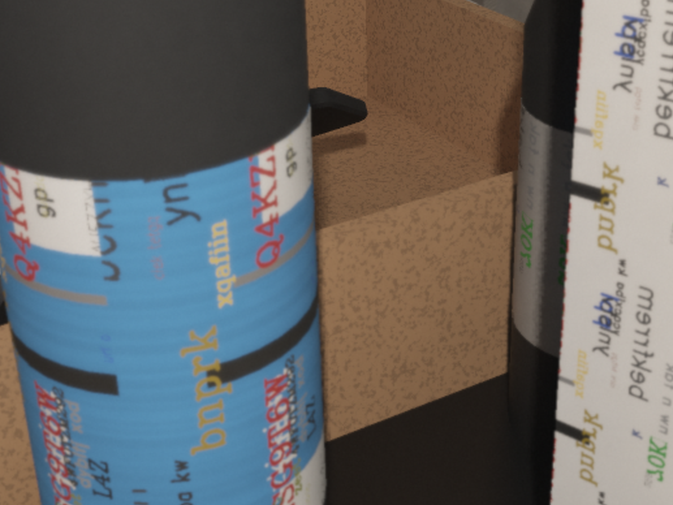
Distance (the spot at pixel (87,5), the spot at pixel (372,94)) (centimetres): 45.2
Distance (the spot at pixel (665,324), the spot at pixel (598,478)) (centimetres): 5.0
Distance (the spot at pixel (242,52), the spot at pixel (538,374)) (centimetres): 18.7
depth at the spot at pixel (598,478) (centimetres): 29.8
